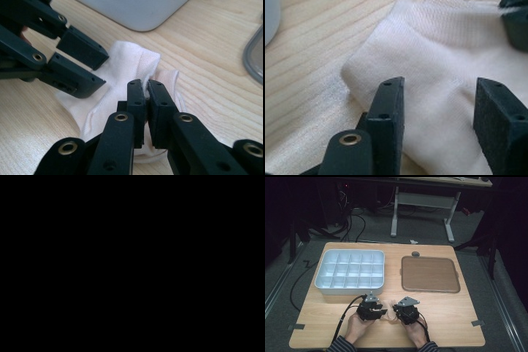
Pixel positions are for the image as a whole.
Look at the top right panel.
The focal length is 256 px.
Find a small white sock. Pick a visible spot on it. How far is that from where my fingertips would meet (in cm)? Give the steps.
Where the fingertips would meet: pixel (437, 101), depth ≈ 11.4 cm
Small white sock: pixel (442, 61), depth ≈ 10.4 cm
Ahead = object depth - fingertip depth = 10.4 - 11.4 = -1.0 cm
Right of the fingertips ≈ 0.2 cm
Down from the fingertips ≈ -1.7 cm
Total distance = √(ahead² + right² + down²) = √((-1.0)² + 0.2² + (-1.7)²) = 2.0 cm
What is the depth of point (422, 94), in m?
0.10
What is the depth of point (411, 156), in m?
0.12
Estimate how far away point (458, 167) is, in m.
0.10
